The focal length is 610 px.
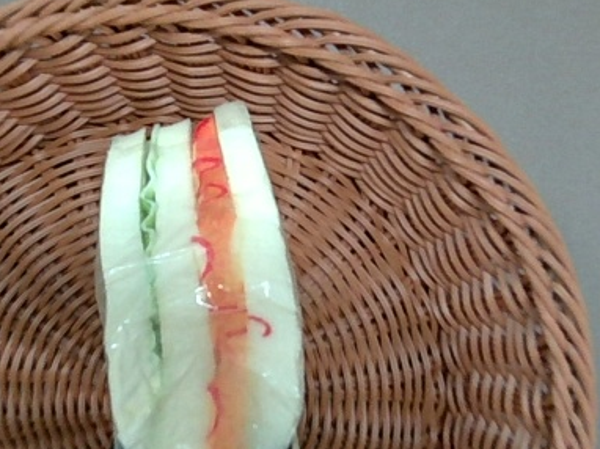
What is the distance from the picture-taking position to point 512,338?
0.219 metres

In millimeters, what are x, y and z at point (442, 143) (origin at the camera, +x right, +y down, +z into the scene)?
(45, -25, 199)

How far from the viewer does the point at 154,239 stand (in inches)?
6.17

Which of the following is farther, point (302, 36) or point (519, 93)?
point (519, 93)

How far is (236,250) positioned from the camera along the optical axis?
155 mm

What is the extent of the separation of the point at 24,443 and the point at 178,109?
0.481 ft

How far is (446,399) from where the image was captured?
0.817ft

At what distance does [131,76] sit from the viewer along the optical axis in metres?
0.213

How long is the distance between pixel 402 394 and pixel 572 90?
145 millimetres

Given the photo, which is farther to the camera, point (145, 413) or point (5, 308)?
point (5, 308)

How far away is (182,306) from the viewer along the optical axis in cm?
14.8

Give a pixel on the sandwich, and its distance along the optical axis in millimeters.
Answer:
(203, 338), 144 millimeters

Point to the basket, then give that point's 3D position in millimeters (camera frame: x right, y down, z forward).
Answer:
(437, 275), at (53, 20, 241)

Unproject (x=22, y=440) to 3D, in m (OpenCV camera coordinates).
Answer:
(-0.111, 0.087, 0.232)

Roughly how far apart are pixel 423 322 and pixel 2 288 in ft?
0.551

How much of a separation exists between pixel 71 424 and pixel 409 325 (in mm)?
141

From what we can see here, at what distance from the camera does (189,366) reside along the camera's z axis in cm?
14.1

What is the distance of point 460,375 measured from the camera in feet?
0.797

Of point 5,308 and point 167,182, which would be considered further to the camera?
point 5,308
